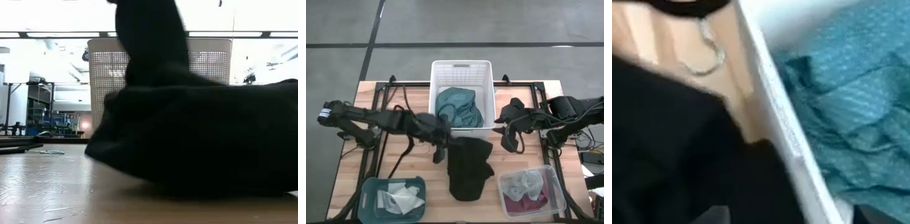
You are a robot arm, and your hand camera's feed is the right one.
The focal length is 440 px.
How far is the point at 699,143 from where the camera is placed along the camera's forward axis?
403 mm

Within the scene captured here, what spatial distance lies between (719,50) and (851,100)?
218mm

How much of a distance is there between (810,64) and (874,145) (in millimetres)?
97

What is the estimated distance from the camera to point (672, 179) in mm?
397

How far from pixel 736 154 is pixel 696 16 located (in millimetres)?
232

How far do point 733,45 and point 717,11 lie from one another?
57 millimetres

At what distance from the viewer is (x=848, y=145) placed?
412mm

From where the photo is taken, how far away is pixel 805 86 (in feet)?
1.313

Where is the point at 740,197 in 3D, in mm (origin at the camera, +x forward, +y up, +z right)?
(379, -75, -18)

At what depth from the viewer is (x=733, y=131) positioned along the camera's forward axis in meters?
0.421

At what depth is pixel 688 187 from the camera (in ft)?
1.291

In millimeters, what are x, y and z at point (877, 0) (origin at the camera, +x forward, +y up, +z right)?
(411, 101, 106)

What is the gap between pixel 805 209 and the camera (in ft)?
1.195

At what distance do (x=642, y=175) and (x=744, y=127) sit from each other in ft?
0.444

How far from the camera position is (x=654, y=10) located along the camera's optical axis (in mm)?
580

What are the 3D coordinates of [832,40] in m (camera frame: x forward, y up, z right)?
(0.393, 0.062, 0.063)

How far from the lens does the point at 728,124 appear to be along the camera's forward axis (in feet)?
1.374

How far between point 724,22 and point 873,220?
1.617ft
